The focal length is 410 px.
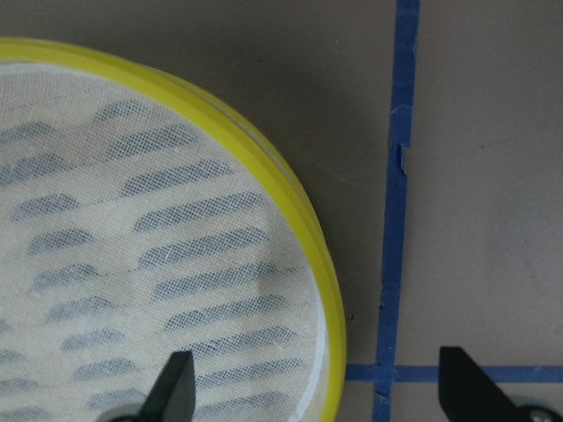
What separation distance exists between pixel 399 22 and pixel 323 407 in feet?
0.525

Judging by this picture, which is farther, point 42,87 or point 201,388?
point 201,388

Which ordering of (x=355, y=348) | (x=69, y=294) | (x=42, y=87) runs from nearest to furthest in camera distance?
(x=42, y=87) < (x=69, y=294) < (x=355, y=348)

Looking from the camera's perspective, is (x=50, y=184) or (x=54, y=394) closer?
(x=50, y=184)

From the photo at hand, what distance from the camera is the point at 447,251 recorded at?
0.197 m

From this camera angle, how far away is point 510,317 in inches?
8.05

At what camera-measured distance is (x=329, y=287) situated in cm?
13.6

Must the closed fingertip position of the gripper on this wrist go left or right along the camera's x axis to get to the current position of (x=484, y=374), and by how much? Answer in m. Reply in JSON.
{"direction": "right", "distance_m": 0.049}

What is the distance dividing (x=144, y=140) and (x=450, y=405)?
0.147m

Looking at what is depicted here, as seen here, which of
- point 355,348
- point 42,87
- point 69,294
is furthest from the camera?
point 355,348

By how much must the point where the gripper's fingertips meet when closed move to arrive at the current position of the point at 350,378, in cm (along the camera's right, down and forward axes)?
(2.3, 2.9, 5.2)

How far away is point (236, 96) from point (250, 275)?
79 millimetres

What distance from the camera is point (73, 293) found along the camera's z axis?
0.581ft

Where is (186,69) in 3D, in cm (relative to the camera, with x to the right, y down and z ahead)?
(-4.2, -6.3, 17.9)

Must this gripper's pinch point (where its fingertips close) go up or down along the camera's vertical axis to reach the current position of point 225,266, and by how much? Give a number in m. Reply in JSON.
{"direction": "up", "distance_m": 0.035}

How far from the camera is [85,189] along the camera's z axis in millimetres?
167

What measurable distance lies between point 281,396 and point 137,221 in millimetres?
100

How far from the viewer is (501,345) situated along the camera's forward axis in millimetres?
208

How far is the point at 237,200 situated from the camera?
16.6cm

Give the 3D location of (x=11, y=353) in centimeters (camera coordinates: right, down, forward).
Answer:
(-12.2, 6.4, 18.3)

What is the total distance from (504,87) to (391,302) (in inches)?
4.41

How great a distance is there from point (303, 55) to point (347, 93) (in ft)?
0.082

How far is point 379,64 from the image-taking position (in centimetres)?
17.8

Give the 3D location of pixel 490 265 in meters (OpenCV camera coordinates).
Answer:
(0.101, 0.026, 0.199)

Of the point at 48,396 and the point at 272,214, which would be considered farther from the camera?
the point at 48,396

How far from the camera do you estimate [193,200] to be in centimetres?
16.7

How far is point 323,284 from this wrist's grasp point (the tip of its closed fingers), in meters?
0.042
